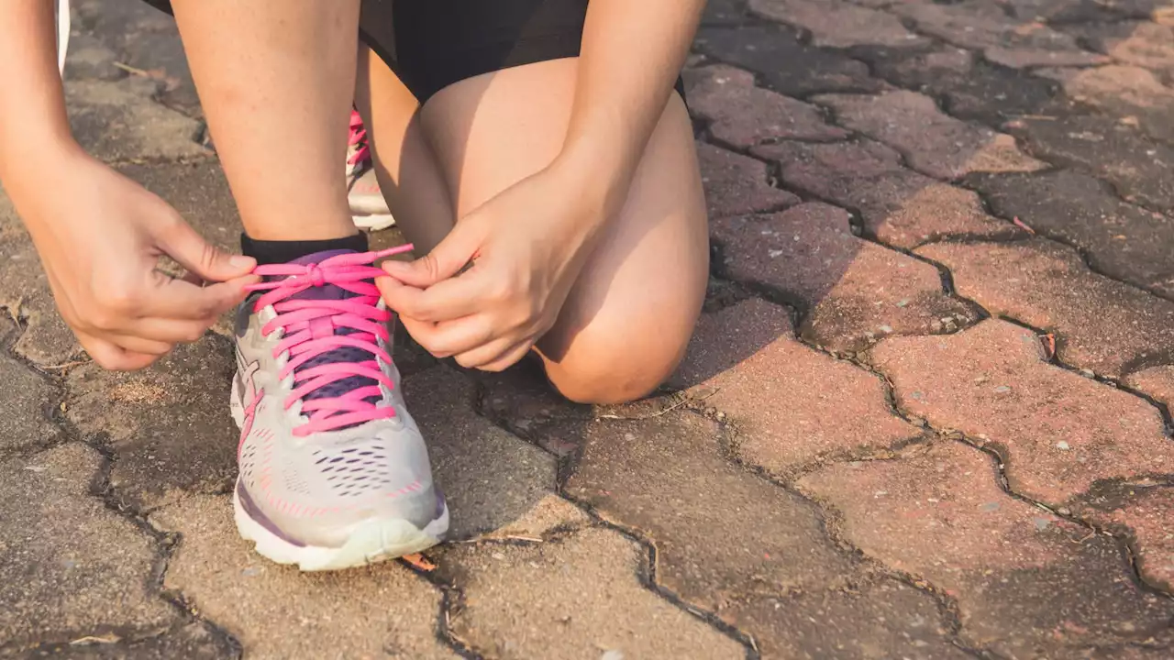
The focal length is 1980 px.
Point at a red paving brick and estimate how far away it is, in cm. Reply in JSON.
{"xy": [885, 192], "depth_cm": 138.5}
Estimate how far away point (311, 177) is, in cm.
102.7
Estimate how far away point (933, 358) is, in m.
1.165
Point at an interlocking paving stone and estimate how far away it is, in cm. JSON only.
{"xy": [746, 547], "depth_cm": 100.3}
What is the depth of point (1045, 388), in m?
1.134
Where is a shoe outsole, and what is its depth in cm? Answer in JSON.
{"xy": [356, 545], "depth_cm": 93.9}
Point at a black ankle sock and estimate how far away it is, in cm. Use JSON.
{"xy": [297, 247], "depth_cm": 102.9}
